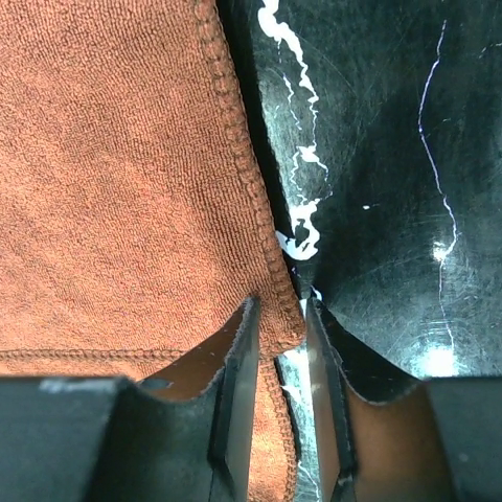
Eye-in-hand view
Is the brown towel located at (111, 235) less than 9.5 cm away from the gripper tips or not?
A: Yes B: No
A
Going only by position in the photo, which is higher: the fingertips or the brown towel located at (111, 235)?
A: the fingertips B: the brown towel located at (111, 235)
B
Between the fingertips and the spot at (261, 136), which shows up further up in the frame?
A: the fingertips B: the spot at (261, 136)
B
